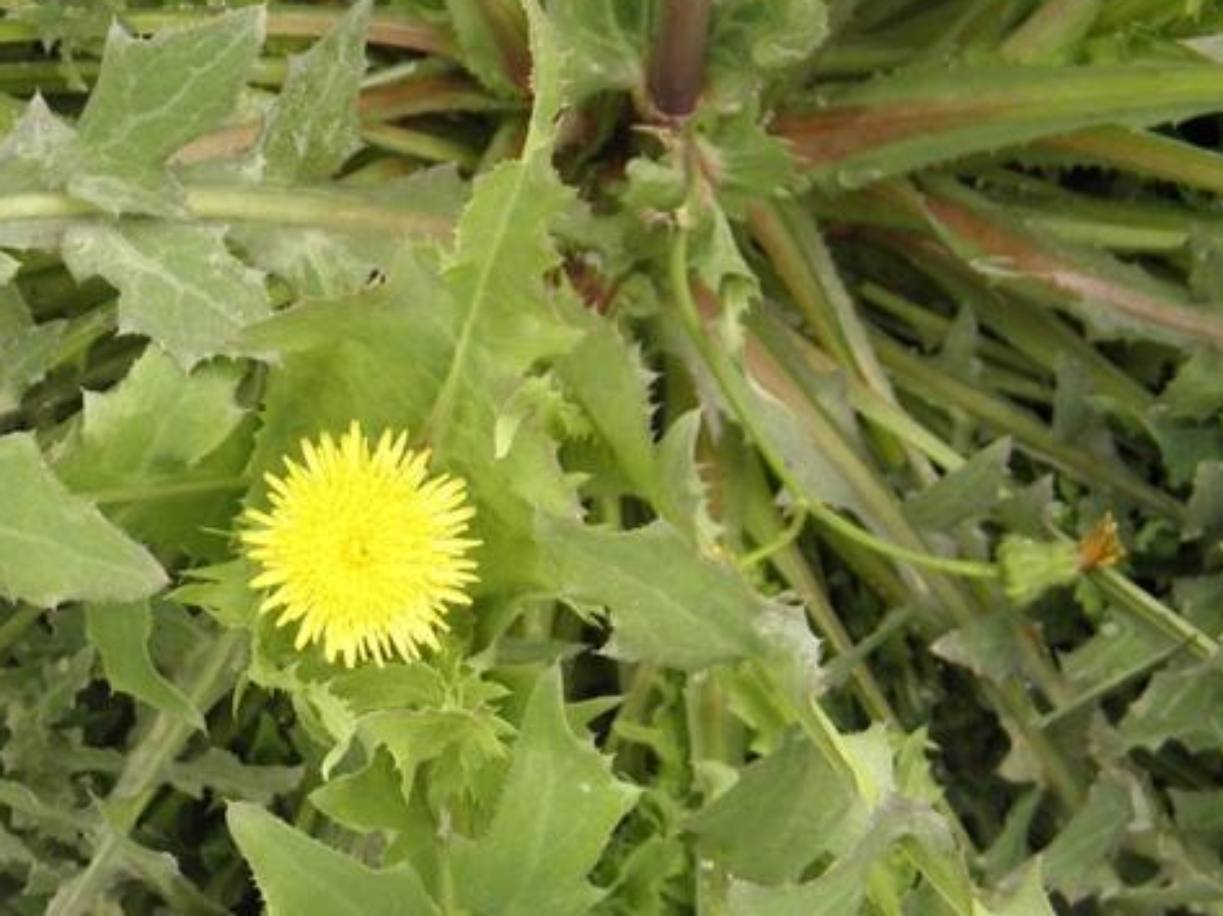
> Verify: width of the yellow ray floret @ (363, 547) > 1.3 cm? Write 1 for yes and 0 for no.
1
